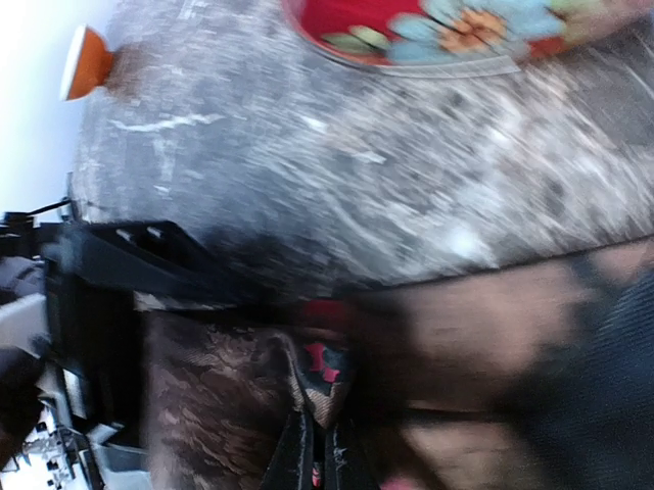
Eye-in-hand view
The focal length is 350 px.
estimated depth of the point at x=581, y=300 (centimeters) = 6.4
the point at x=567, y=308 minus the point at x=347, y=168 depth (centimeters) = -5.0
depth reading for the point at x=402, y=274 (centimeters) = 10.3
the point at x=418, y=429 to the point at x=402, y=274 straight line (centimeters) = 4.6
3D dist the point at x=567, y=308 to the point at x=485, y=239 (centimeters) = 2.9
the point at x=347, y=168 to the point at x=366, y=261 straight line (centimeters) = 3.2
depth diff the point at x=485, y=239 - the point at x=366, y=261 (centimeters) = -2.6
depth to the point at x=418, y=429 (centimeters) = 8.4
